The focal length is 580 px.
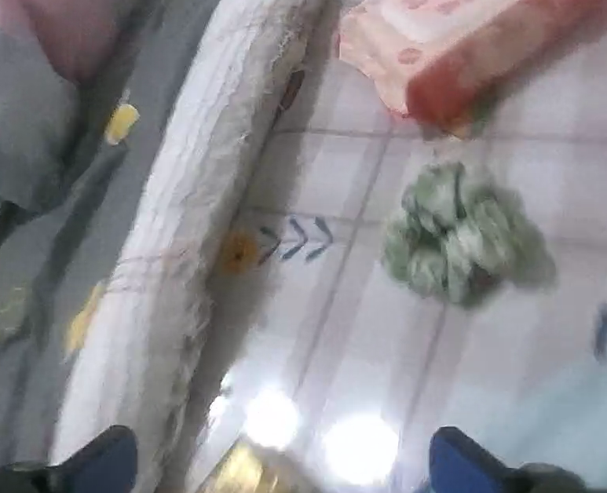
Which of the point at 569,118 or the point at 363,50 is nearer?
the point at 569,118

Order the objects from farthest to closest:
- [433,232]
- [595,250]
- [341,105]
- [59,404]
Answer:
1. [341,105]
2. [59,404]
3. [433,232]
4. [595,250]

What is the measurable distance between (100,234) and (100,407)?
7.15 inches

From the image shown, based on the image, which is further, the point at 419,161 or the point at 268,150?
the point at 268,150

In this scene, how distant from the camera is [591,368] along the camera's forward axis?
0.894ft

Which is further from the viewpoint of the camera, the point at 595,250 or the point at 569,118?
the point at 569,118

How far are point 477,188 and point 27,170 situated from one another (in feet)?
1.553

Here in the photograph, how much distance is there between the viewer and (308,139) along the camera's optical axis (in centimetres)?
45.8

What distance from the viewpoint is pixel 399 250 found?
0.341 meters

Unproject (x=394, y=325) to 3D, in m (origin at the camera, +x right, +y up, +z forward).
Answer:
(0.055, -0.047, 0.350)

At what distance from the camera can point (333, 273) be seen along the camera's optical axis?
39.1 cm

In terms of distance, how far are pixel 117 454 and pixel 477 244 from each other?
9.59 inches

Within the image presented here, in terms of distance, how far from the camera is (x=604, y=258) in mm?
296

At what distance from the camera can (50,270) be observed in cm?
49.8

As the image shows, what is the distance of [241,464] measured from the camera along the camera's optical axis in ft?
1.062

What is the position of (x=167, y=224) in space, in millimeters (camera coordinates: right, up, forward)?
(-93, 16, 397)

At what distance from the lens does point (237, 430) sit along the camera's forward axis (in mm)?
370

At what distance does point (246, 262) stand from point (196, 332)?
2.81 inches

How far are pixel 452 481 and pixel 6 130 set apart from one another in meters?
0.587

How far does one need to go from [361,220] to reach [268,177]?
0.095 metres

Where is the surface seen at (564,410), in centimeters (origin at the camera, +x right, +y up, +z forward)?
(11.3, -6.9, 23.0)

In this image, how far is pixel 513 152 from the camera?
36.1cm

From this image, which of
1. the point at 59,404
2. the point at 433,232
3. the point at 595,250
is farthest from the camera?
the point at 59,404
